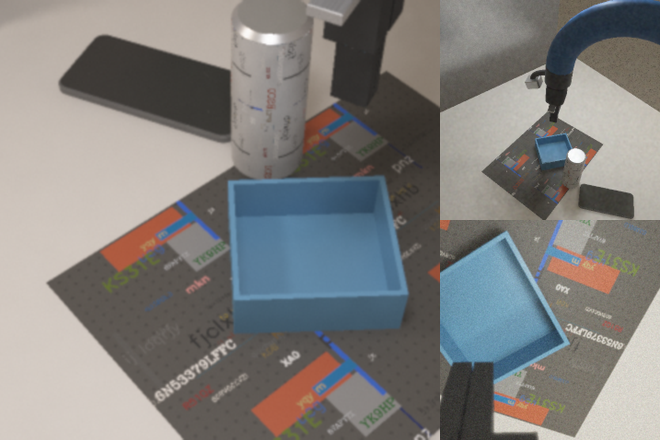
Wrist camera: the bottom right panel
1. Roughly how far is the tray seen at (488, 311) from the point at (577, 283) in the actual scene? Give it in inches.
3.4in
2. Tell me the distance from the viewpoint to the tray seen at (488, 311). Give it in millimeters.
264mm
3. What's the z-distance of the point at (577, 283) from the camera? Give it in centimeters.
27.4cm
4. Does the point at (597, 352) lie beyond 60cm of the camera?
No
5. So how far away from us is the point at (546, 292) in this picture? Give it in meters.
0.271m
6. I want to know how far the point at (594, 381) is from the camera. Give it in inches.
12.3in
